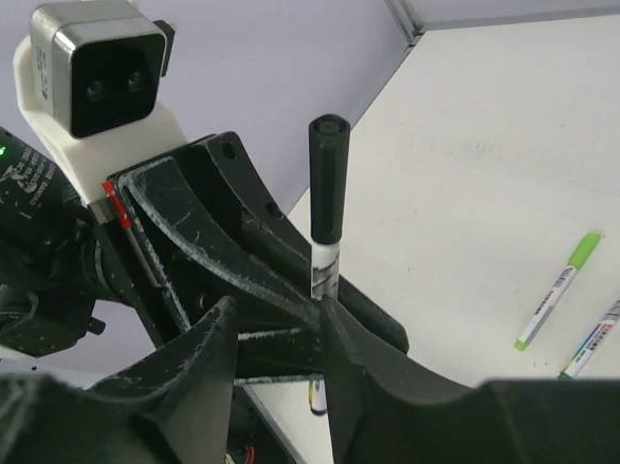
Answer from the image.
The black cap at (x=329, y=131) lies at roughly 12.0 centimetres from the camera.
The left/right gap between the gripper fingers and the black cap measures 1.5 centimetres to the right.
